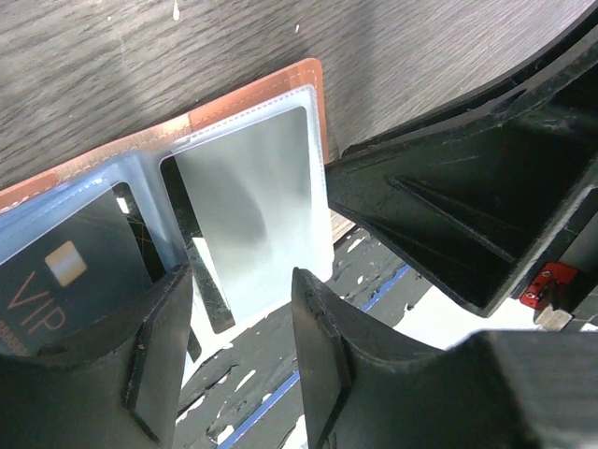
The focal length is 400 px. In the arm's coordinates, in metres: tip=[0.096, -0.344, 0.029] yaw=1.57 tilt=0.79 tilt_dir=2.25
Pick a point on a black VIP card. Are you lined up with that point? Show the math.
Black VIP card: pixel (88, 267)
Where the gripper would land, going straight down: (219, 263)
Gap right in the picture ~ -0.049 m
Gap up in the picture ~ 0.014 m
Picture right, in the arm's axes = (cos(yaw), sin(yaw)) = (cos(1.57), sin(1.57)) = (0.001, 1.000)
Picture up, in the arm's axes = (-sin(yaw), cos(yaw)) = (-1.000, 0.001)
Move = gap right * picture right + gap up * picture up = -0.049 * (0.001, 1.000) + 0.014 * (-1.000, 0.001) = (-0.014, -0.049) m
Target = tip + move = (0.096, -0.344) + (-0.014, -0.049) = (0.082, -0.393) m
Length of the move = sqrt((-0.014)**2 + (-0.049)**2) = 0.051 m
Lined up (within 0.02 m)? 0.051 >= 0.02, so no
